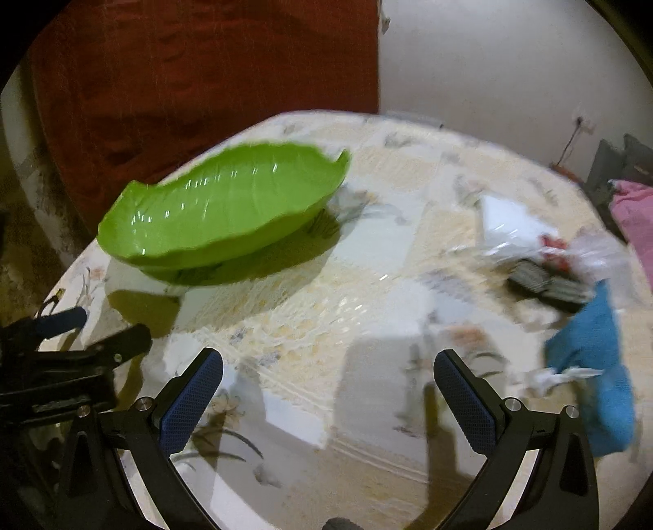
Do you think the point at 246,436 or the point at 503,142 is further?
the point at 503,142

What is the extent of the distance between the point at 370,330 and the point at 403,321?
21 mm

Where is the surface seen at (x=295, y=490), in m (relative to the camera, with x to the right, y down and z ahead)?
(-0.015, 0.099, 0.084)

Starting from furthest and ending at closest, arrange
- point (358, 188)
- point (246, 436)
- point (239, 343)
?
point (358, 188) → point (239, 343) → point (246, 436)

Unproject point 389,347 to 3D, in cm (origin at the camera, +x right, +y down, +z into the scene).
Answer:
(3.4, 3.9, 13.1)

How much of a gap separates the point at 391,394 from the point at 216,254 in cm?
11.9

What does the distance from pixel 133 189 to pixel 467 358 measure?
1.117 feet

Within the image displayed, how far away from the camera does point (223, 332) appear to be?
5.53 inches

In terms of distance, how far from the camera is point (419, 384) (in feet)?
0.381

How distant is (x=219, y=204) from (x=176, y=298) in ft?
0.351

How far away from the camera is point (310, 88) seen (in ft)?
2.564

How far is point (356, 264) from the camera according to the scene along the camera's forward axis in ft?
0.559

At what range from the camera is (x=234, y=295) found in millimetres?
158

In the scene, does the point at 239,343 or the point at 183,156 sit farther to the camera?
the point at 183,156

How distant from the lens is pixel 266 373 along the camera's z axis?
12.5 centimetres

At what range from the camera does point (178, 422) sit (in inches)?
2.48

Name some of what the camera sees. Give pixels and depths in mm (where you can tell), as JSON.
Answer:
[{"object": "clear plastic bag", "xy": [514, 228]}, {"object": "blue cloth", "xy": [592, 359]}, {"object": "bowl", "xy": [225, 216], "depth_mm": 209}]

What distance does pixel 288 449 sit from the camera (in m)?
0.098
